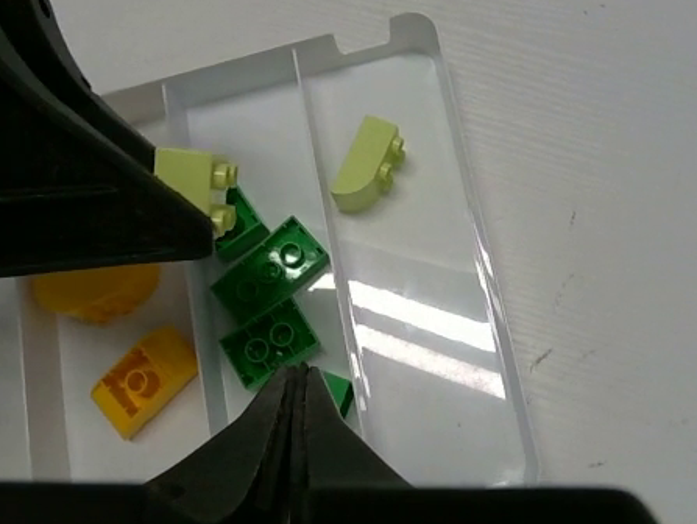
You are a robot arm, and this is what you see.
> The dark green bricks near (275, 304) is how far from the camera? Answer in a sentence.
Looking through the camera, the dark green bricks near (275, 304) is about 332mm away.
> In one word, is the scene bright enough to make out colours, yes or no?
Yes
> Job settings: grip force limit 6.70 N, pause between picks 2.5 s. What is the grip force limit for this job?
6.70 N
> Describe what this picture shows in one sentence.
A dark gripper is over a divided white plastic tray holding yellow-orange, dark green and light green toy bricks on a pale surface.
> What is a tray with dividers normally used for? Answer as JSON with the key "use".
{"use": "sorting and holding small items"}
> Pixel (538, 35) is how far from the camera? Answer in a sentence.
Pixel (538, 35) has a depth from the camera of 372mm.
